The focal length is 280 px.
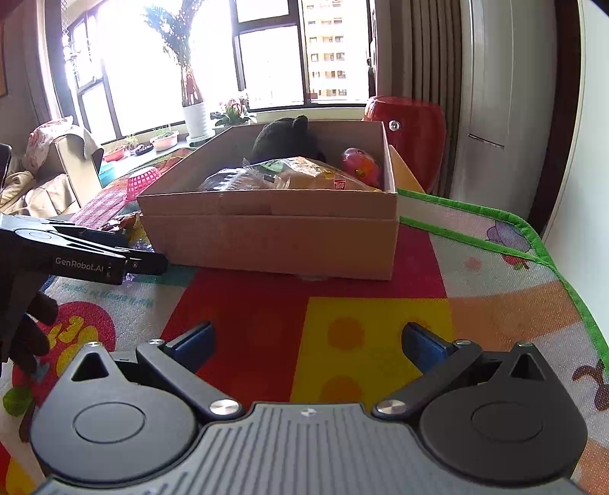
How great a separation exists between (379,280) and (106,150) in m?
4.371

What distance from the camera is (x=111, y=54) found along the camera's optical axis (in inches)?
86.64

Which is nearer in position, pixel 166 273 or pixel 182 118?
pixel 166 273

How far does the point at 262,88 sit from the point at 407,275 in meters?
3.039

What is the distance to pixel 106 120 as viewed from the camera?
2.848m

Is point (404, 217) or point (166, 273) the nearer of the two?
point (166, 273)

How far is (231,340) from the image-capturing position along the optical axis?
0.170 m

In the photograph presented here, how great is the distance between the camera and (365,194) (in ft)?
0.537

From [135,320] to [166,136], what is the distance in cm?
318.6

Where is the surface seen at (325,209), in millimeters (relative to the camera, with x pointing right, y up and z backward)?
(10, 29, -175)

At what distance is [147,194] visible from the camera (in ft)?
0.672

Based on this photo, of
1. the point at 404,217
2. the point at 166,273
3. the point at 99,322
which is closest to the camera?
the point at 99,322

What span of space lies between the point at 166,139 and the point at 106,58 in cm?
168.4

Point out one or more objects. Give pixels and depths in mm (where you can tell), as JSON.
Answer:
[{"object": "sofa", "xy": [45, 178]}, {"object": "box", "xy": [270, 232], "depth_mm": 190}, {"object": "small red toy", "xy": [359, 165], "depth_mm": 280}]

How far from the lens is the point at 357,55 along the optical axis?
2242 millimetres

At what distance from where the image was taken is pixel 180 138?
283.1cm

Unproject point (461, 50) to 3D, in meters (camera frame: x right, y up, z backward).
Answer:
(0.544, 0.744, -0.709)

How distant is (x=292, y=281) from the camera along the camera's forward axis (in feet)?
0.678
